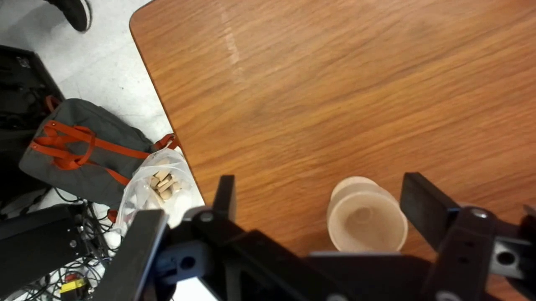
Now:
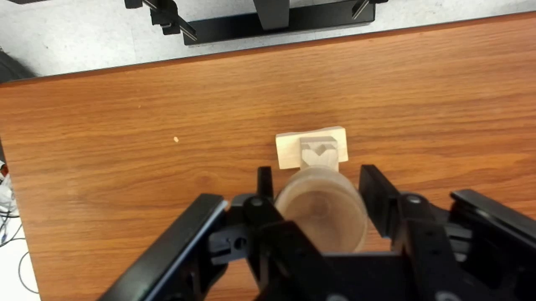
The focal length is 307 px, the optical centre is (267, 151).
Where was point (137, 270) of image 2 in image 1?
on the gripper
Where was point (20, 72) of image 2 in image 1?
[109, 117]
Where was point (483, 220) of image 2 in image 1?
on the gripper
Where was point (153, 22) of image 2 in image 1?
out of view
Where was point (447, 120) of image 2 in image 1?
out of view
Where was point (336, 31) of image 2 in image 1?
out of view
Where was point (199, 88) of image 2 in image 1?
out of view
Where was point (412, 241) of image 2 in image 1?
on the gripper
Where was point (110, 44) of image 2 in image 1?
hidden
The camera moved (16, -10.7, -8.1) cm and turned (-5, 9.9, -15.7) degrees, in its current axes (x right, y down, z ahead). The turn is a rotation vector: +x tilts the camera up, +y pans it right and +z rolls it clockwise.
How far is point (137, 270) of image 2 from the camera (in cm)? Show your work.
Match in image 1: it moves with the camera, so can't triangulate
Depth ≈ 8.6 cm
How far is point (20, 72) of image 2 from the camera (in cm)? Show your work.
Match in image 1: (109, 117)
Lens distortion: small
With the camera's turn undone = (109, 117) rotated by (5, -9.9, 15.7) degrees = (53, 29)
Parallax in y = 29 - 72 = -43 px
Pixels from centre = 29 - 151 = -122 px
Depth = (focal length · move down - pixels from centre · move ahead) / parallax = (307 · (-10.7) - (-122) · (-8.1)) / (-43) = (-3284.9 - 988.2) / (-43) = -4273.1 / (-43) = 99.4 cm
